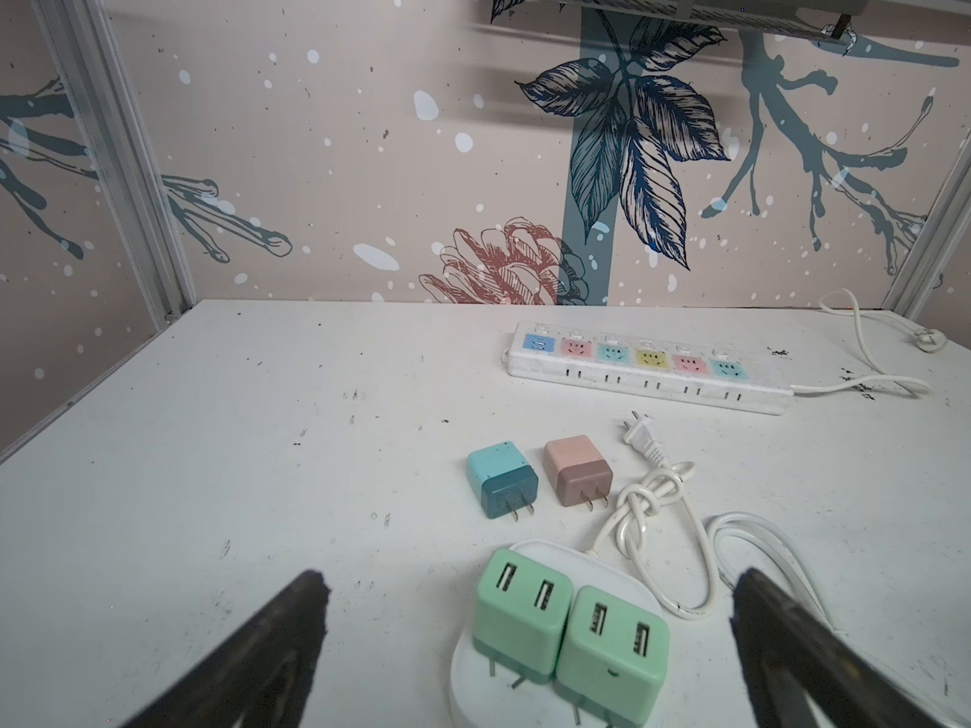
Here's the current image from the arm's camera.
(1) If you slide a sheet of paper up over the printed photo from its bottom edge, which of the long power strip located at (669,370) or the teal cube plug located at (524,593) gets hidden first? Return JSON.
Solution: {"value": "the teal cube plug"}
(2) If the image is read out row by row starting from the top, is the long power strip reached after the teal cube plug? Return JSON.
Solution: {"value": "no"}
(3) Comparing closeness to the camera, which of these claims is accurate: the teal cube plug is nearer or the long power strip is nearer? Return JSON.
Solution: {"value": "the teal cube plug is nearer"}
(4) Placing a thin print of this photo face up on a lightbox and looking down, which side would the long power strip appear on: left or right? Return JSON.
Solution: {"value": "right"}
